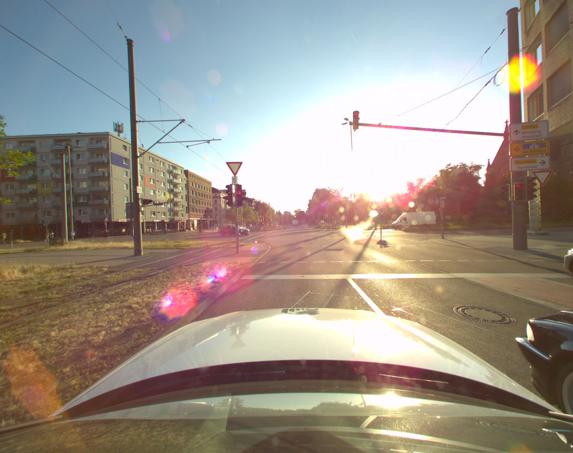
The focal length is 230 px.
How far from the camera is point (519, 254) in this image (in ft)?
31.3

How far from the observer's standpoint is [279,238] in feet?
74.5

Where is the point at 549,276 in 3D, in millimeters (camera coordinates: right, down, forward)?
(7143, 1339, 5863)

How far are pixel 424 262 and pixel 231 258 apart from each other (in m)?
7.72

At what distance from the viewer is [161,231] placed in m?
56.0

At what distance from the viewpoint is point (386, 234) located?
2382cm

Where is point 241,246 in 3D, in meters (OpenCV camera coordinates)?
(-3.00, 1.32, 15.82)

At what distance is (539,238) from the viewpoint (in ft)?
44.6

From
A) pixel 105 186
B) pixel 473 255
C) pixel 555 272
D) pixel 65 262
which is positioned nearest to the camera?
pixel 555 272

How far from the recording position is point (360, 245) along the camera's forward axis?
14381mm

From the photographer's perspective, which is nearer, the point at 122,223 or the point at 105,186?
the point at 105,186

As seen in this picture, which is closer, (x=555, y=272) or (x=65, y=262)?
(x=555, y=272)

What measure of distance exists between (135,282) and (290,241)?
13.1 metres

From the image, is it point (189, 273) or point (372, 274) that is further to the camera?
point (189, 273)

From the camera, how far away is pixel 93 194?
158 feet

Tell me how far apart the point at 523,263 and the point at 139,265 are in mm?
14539

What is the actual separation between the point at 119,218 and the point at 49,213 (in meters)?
13.4

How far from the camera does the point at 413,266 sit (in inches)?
296

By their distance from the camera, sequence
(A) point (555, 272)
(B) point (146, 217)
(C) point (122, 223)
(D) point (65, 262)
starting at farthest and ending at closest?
(B) point (146, 217), (C) point (122, 223), (D) point (65, 262), (A) point (555, 272)

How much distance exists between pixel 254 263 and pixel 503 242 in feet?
48.2

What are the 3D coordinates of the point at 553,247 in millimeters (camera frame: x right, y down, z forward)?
(12668, 965, 10206)

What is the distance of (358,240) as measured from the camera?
17.8 meters

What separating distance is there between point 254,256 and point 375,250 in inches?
255
